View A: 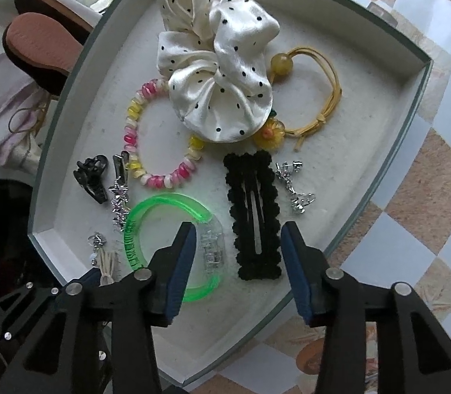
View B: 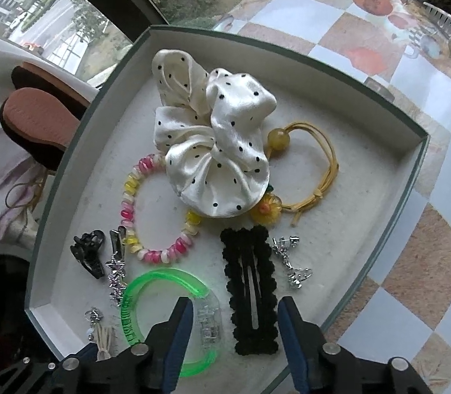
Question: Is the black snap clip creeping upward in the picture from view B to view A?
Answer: Yes

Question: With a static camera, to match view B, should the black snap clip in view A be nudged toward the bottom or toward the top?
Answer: Toward the bottom

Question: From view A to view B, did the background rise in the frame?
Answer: No

